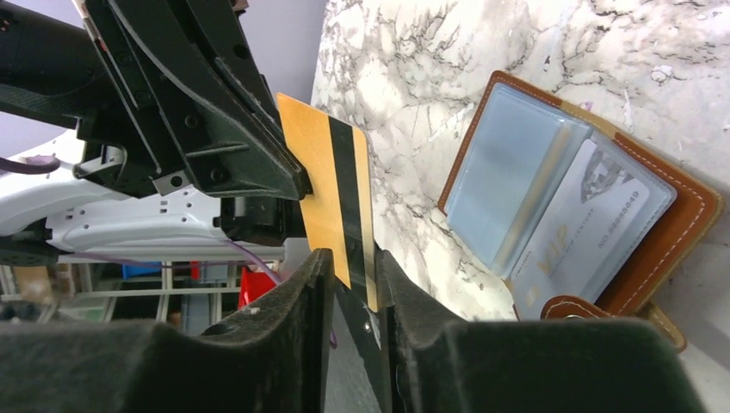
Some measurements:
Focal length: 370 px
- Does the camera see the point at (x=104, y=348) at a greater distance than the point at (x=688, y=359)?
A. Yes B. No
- B. No
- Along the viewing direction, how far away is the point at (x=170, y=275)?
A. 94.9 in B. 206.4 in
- A. 94.9 in
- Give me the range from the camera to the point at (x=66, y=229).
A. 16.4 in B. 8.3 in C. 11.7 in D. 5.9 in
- A. 16.4 in
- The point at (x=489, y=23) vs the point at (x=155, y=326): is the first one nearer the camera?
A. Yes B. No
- B. No
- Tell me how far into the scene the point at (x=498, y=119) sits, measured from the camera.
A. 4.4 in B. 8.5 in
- B. 8.5 in
